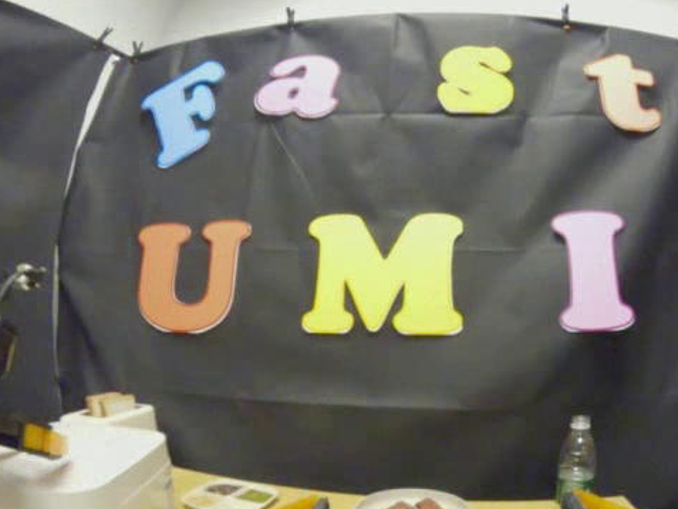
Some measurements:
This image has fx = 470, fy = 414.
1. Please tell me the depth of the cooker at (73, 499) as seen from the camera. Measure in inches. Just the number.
13.5
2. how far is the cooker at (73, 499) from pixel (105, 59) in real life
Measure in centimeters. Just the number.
144.1
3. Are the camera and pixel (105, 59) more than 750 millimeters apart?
yes
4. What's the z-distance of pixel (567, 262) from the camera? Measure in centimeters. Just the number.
88.8
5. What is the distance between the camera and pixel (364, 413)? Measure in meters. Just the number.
0.914
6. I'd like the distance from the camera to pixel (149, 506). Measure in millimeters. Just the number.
468
